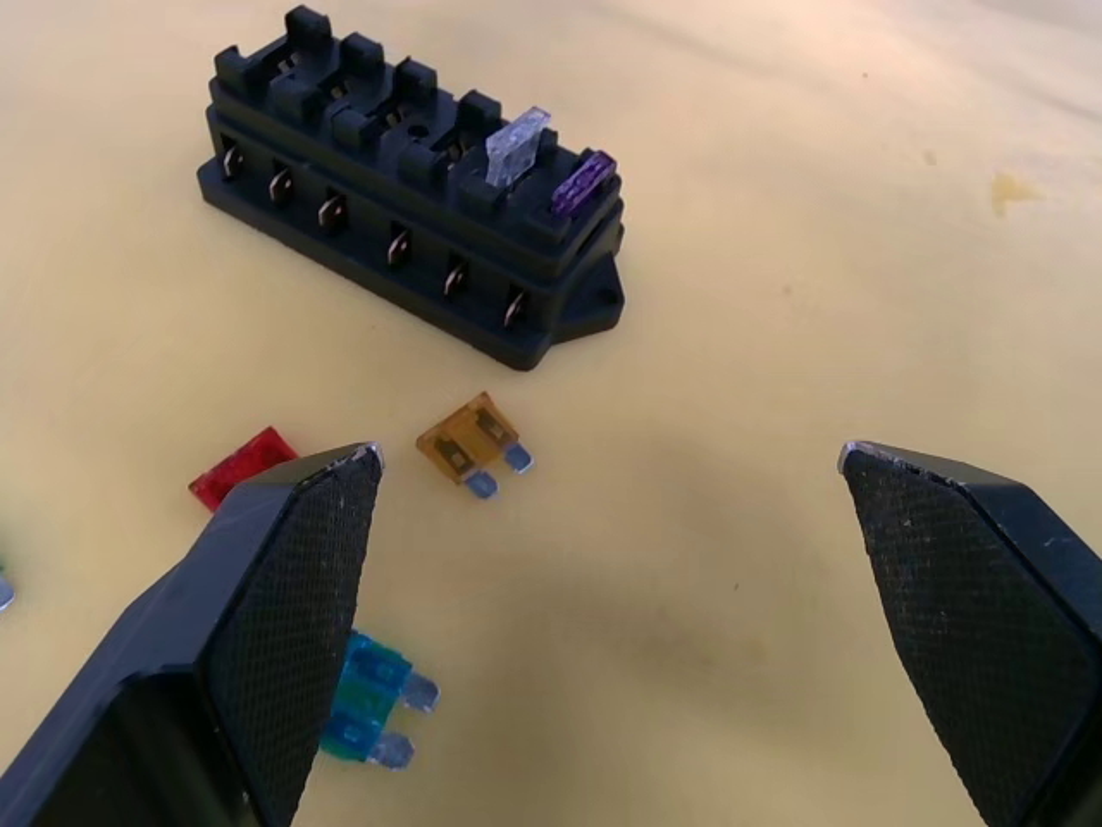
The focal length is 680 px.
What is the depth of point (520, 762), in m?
0.108
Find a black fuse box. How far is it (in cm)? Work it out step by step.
Position in the image: (346, 155)
Opposite edges: (211, 82), (622, 295)
Span in the image = √((622 - 211)² + (295 - 82)²) = 463 px
Physical span ≈ 10.5 cm
Depth = focal length × physical span / span in the image = 680 × 10.5 / 463 = 15.4 cm
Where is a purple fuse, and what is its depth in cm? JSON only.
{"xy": [572, 193], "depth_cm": 13.7}
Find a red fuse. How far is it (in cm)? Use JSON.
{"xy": [266, 448], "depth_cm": 13.2}
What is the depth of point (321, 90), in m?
0.148
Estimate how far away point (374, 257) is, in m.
0.158
